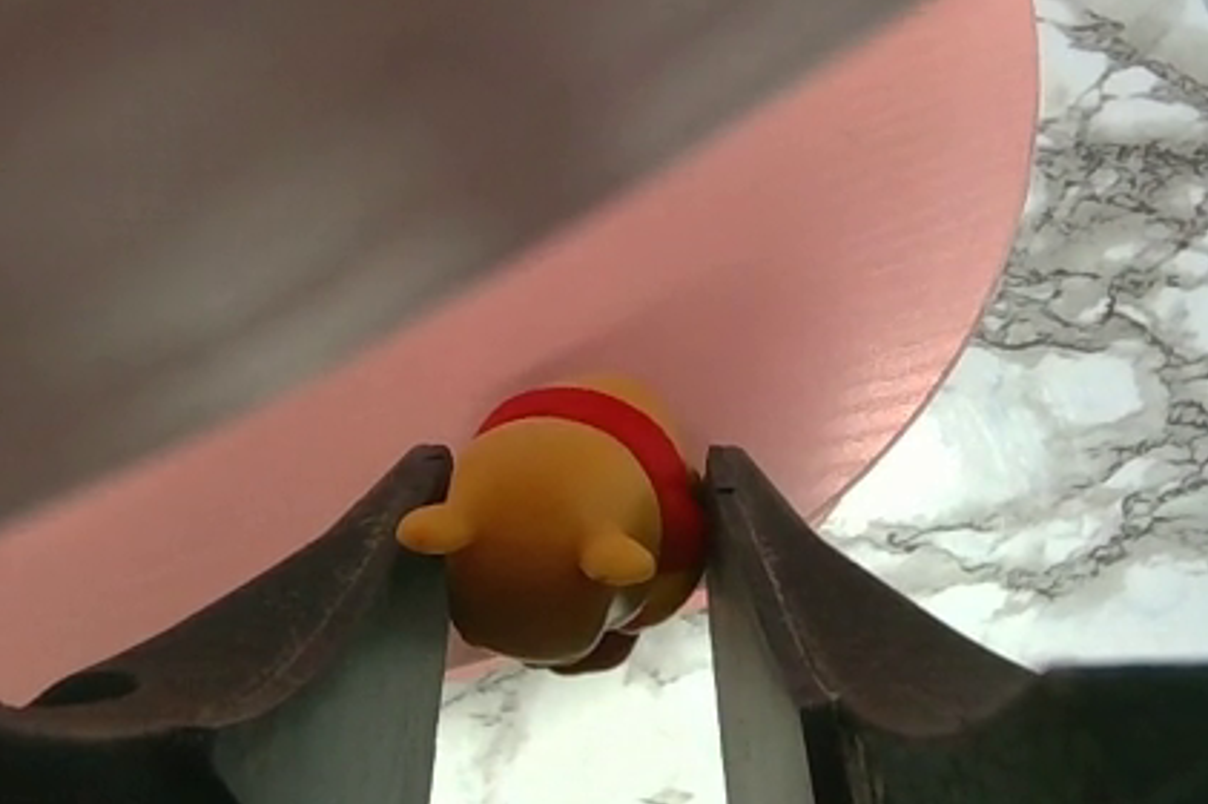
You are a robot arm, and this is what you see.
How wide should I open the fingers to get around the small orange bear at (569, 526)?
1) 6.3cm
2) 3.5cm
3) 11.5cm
2

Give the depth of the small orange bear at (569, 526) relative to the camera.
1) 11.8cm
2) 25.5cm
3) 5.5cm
1

